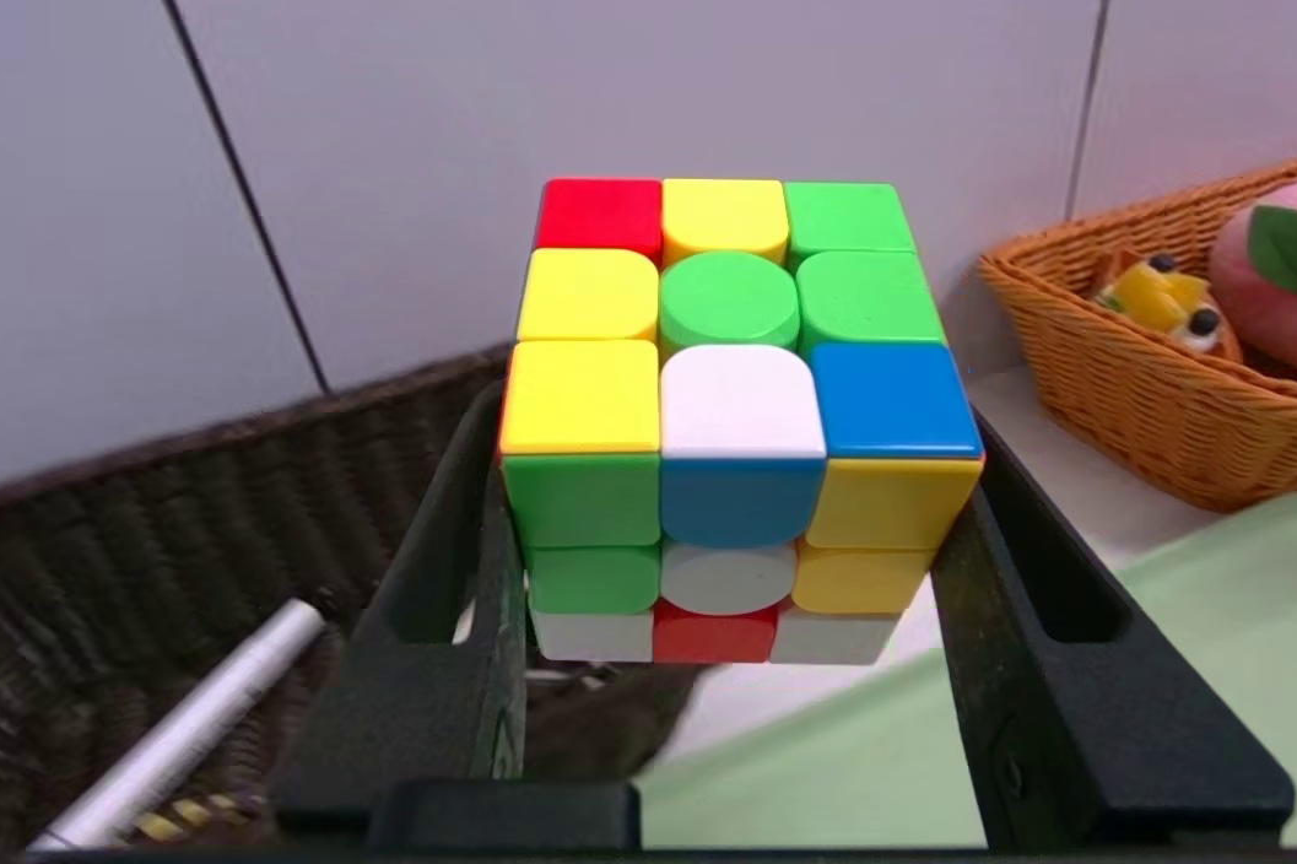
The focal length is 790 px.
Input: Does the puzzle cube have a width larger than 3 cm?
Output: Yes
Input: Find the distance between the puzzle cube and the camera. (Unit: cm)
Output: 9
